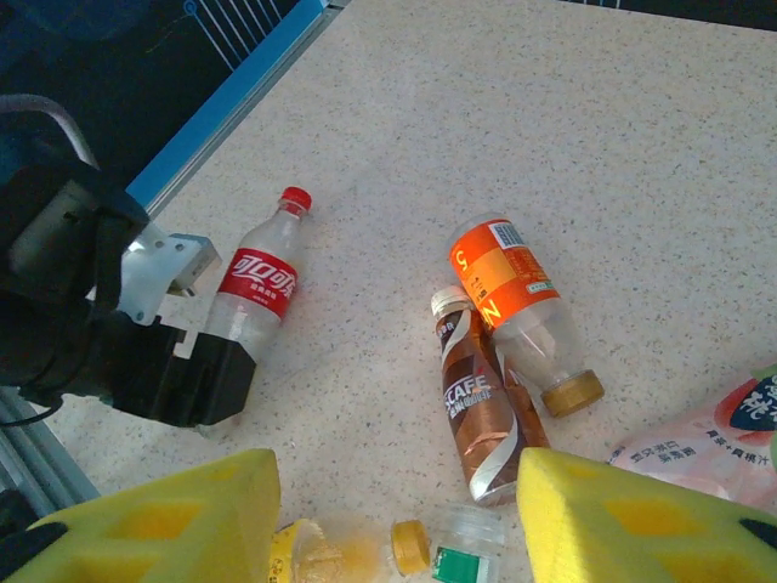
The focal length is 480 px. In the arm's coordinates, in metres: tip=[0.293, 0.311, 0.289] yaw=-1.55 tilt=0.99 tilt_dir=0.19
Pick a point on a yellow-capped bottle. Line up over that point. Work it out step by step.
Yellow-capped bottle: at (358, 549)
Going straight down, the gripper lands at: (499, 532)
Offset right in the image ≈ -0.096 m
Offset up in the image ≈ -0.007 m
Image right, in the arm's axes = (cos(yaw), sin(yaw)) = (cos(-1.55), sin(-1.55)) = (0.021, -1.000)
Image up, in the arm's axes = (-sin(yaw), cos(yaw)) = (1.000, 0.021)
Move = offset right × image right + offset up × image up = -0.096 × (0.021, -1.000) + (-0.007) × (1.000, 0.021) = (-0.009, 0.096) m
Goal = tip + move = (0.293, 0.311) + (-0.009, 0.096) = (0.284, 0.407) m
Distance to move = √((-0.009)² + 0.096²) = 0.096 m
Lined up before the move (within 0.02 m)? 0.096 ≥ 0.02, so no
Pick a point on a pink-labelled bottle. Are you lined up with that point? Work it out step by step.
Pink-labelled bottle: at (710, 443)
Going straight down, the gripper lands at: (499, 532)
Offset right in the image ≈ 0.124 m
Offset up in the image ≈ 0.040 m
Image right, in the arm's axes = (cos(yaw), sin(yaw)) = (cos(-1.55), sin(-1.55)) = (0.021, -1.000)
Image up, in the arm's axes = (-sin(yaw), cos(yaw)) = (1.000, 0.021)
Move = offset right × image right + offset up × image up = 0.124 × (0.021, -1.000) + 0.040 × (1.000, 0.021) = (0.043, -0.123) m
Goal = tip + move = (0.293, 0.311) + (0.043, -0.123) = (0.336, 0.188) m
Distance to move = √(0.043² + (-0.123)²) = 0.130 m
Lined up (within 0.02 m)? 0.130 ≥ 0.02, so no
